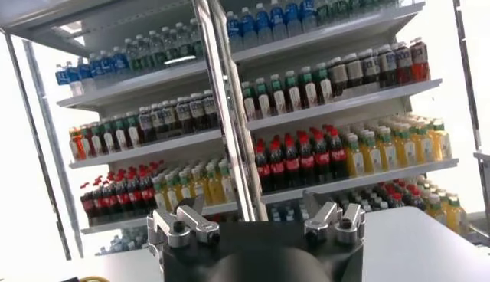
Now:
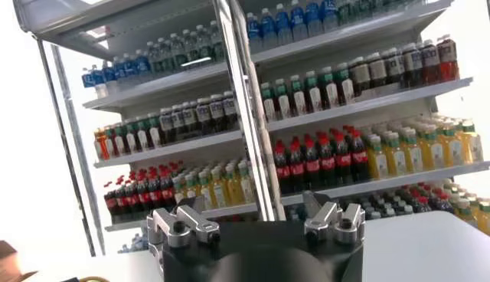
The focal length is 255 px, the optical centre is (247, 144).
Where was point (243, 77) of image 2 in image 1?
[222, 77]
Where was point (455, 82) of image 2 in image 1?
[427, 83]
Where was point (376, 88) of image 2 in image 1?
[353, 88]
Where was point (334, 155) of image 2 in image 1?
[314, 153]
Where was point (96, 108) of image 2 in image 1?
[71, 106]
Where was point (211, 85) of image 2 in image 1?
[191, 84]
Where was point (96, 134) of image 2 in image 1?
[71, 133]
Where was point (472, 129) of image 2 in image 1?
[442, 128]
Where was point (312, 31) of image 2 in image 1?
[292, 31]
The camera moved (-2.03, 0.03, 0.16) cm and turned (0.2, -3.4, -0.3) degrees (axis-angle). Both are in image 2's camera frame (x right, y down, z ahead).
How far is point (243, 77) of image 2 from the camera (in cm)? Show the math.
Same point in image 1: (222, 77)
Lens distortion: small
Without the rotation = (222, 77) rotated by (-0.2, 3.4, 0.3) degrees = (238, 78)
Parallax in x = 238 - 243 = -5 px, too small to triangulate
Depth: about 108.7 cm
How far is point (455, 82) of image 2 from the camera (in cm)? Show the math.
Same point in image 1: (427, 83)
Lens distortion: small
Without the rotation = (427, 83) rotated by (-0.2, 3.4, 0.3) degrees = (451, 82)
Parallax in x = 451 - 455 = -4 px, too small to triangulate
Depth: about 102.9 cm
